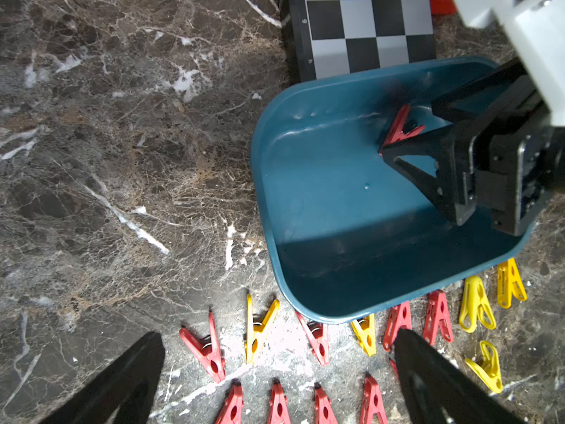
Is the checkered board at (350, 36) higher or lower than the gripper's aim point in the wrist camera, and by what distance? Reply in plain English.
Aligning the fingers with the checkered board at (350, 36), as seen in the wrist camera, takes a vertical move of 4.7 inches up.
Is the yellow clothespin at (475, 306) still farther away than 2.9 inches along the line the tool tip is pointing? (yes/no)
yes
How far must the jaws travel forward to reach the level of the checkered board at (350, 36)? Reply in plain English.
The approach depth from the fingertips to the checkered board at (350, 36) is about 7.6 inches.
Please report the distance between the fingertips and the red clothespin at (207, 352). Reply in plain English.
Measured from the fingertips, the red clothespin at (207, 352) is 5.8 inches away.
On which side, left or right, of the fingers is the checkered board at (350, 36)? Reply in plain English.
The checkered board at (350, 36) is positioned to the gripper's right.
Figure out whether the yellow clothespin at (475, 306) lies left or right of the hand. Reply in plain English.
In this image, the yellow clothespin at (475, 306) sits on the gripper's right.
